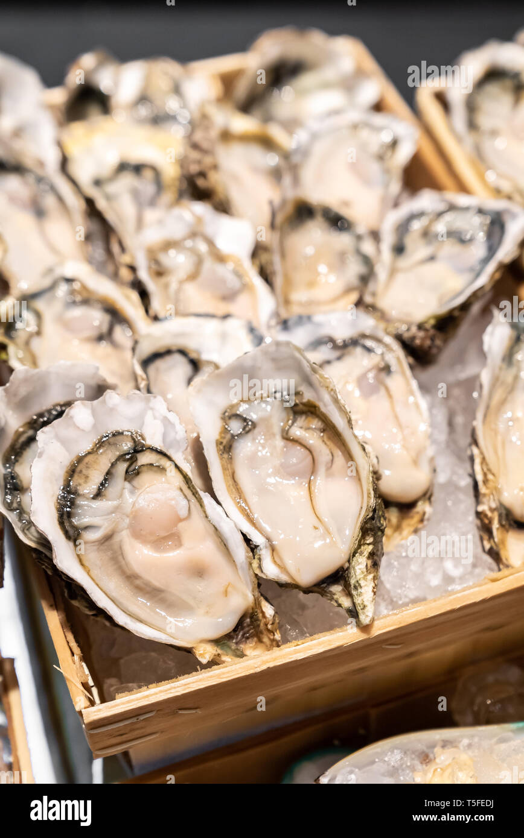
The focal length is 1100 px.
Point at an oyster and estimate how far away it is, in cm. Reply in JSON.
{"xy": [292, 474], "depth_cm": 40.5}
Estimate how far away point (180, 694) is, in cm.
36.2
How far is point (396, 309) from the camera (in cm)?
47.2
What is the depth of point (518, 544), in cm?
41.9
